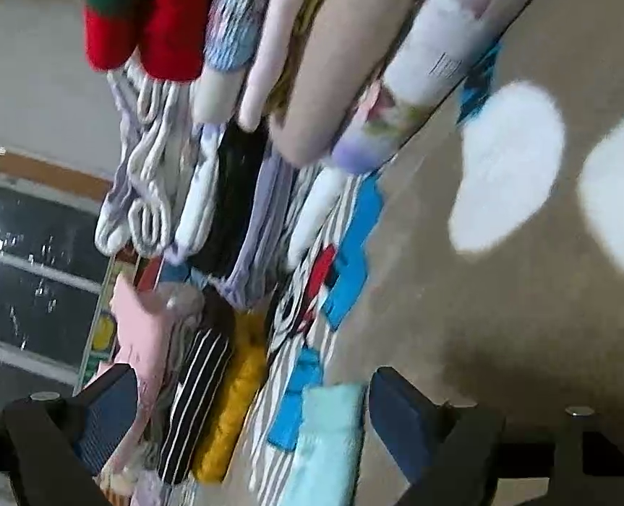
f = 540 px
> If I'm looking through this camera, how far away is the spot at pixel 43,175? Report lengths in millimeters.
1806 millimeters
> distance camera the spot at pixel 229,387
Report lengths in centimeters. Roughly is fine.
56 centimeters
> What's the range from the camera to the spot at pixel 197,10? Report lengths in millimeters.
253 millimeters
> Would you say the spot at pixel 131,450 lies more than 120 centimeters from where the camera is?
no
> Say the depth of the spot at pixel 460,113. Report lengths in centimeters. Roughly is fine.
24 centimeters
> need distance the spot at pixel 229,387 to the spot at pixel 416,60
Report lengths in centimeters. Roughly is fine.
42 centimeters
